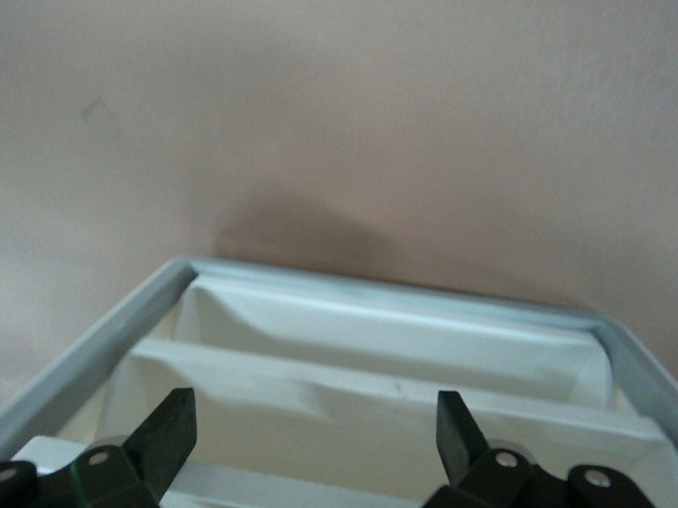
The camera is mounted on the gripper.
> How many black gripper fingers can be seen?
There are two black gripper fingers.
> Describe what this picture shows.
A black gripper is above a white, drawer-like plastic unit with a grey rim, set against a plain beige surface.
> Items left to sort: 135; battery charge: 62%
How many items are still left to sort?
135 items
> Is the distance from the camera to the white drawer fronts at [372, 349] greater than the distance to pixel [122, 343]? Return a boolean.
true
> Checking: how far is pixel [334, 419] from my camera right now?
I'd estimate 197 mm.
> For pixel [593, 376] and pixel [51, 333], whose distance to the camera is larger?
That's pixel [51, 333].
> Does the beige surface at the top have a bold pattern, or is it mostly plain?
It is mostly plain, with a soft shadow and a faint mark at the upper left.
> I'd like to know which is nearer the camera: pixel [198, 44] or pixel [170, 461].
Pixel [170, 461] is closer to the camera.
